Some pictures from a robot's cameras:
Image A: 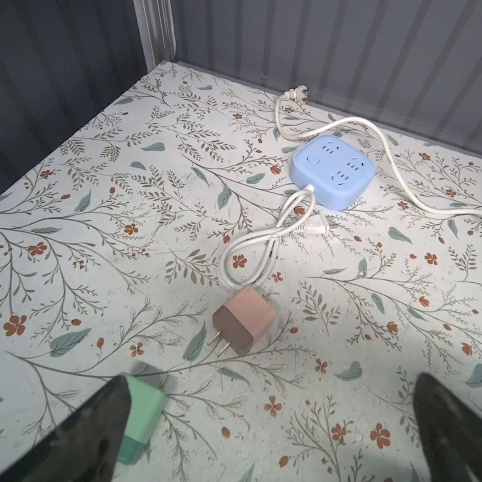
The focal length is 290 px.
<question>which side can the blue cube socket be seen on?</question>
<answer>right</answer>
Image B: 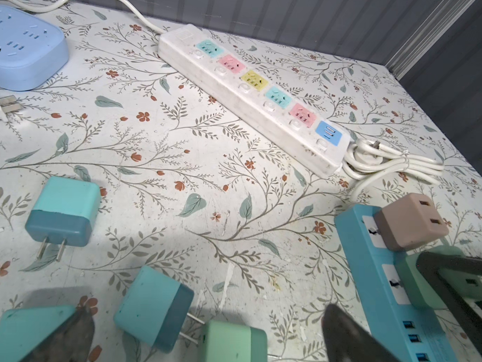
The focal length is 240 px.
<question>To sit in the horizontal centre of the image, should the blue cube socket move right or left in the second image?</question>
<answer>right</answer>
